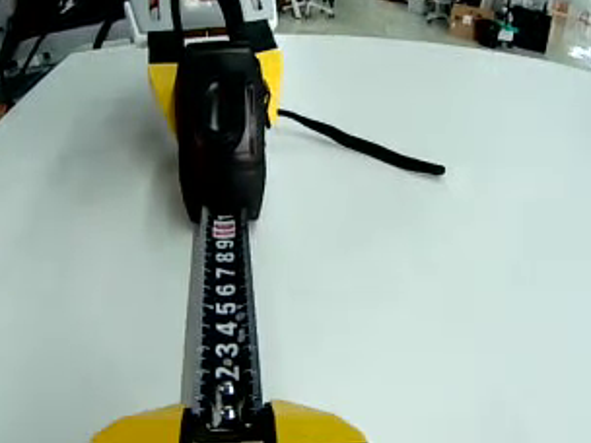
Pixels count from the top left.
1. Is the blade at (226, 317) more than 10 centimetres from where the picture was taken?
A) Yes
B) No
A
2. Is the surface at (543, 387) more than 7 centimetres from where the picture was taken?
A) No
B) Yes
B
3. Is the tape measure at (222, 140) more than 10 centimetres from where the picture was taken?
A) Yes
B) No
A
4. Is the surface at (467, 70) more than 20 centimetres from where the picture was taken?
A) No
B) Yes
B
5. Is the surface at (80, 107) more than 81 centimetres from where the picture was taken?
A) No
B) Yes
A
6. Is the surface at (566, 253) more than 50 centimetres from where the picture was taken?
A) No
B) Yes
A
